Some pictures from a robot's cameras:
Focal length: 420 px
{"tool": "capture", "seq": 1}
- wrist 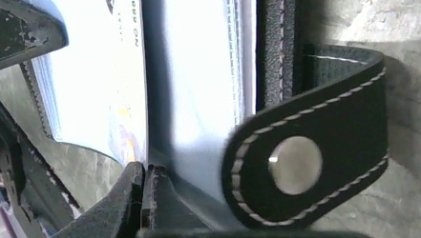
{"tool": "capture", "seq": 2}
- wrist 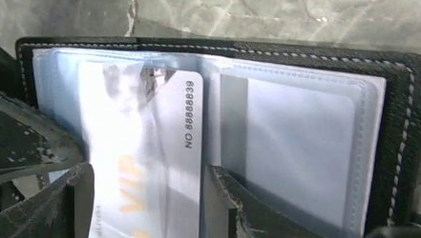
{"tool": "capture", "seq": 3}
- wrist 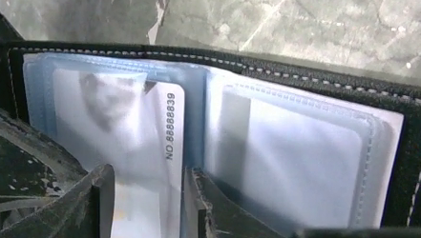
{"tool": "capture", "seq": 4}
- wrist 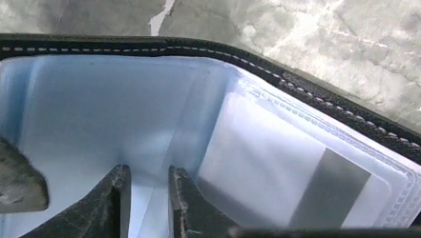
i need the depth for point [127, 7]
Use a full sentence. The camera sees point [127, 7] at a depth of 15.9 centimeters.
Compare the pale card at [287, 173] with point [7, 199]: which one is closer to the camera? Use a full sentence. Of the pale card at [287, 173] and point [7, 199], the shallower in depth is point [7, 199].
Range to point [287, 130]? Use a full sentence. From where the picture was taken, point [287, 130] is about 13.0 centimeters away.
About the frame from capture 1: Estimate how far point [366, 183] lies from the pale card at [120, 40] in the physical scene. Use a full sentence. Taking depth into account, the pale card at [120, 40] and point [366, 183] are 9.4 centimeters apart.
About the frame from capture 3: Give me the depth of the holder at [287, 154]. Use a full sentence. Relative to the camera, the holder at [287, 154] sits at a depth of 12.1 centimeters.
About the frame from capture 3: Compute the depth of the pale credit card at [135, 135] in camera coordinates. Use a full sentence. The distance from the camera to the pale credit card at [135, 135] comes out to 14.9 centimeters.
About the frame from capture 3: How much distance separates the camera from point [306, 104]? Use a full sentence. The distance from the camera to point [306, 104] comes out to 11.5 centimeters.
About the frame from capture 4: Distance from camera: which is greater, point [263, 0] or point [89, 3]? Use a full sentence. Depth comparison of point [263, 0] and point [89, 3]: the farther is point [89, 3].
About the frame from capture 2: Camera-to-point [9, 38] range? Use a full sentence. The depth of point [9, 38] is 26.4 centimeters.
